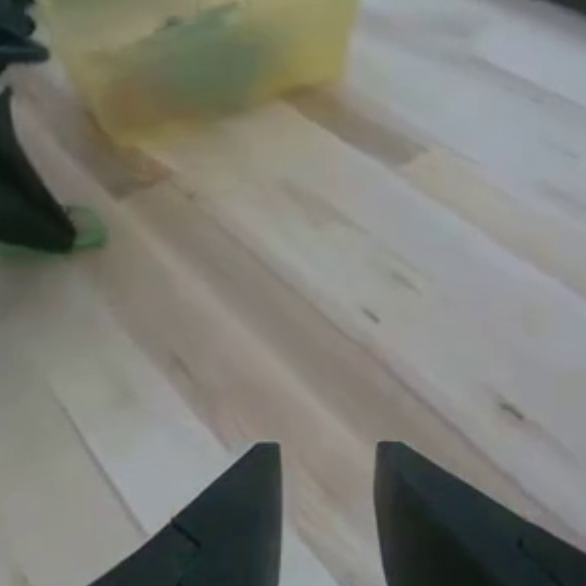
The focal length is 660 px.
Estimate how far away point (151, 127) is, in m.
0.408
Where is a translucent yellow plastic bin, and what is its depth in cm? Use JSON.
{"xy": [177, 57], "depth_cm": 37.7}
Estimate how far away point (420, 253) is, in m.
0.330
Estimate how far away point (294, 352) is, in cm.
29.7
